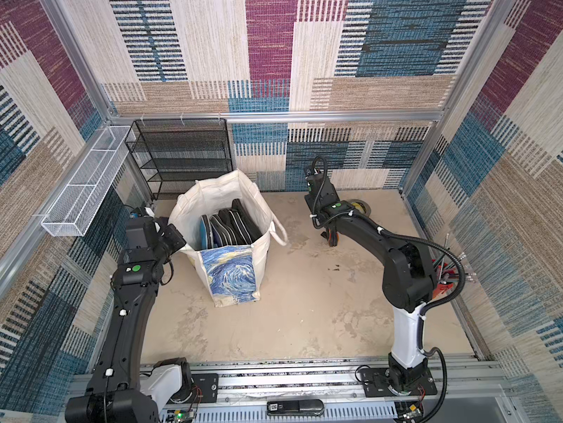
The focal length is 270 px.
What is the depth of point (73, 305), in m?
0.783
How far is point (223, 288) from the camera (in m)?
0.825
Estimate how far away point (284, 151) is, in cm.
110.4
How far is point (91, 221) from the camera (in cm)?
69.9
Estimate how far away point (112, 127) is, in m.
0.942
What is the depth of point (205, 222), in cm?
92.8
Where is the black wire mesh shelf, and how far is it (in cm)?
(171, 154), 110.2 cm
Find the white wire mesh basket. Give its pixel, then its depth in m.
(72, 213), 0.717 m
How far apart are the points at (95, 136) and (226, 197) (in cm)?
46.4
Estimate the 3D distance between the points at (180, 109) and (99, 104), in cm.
25.9
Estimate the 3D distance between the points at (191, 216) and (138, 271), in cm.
39.2
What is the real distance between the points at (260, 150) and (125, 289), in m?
0.767
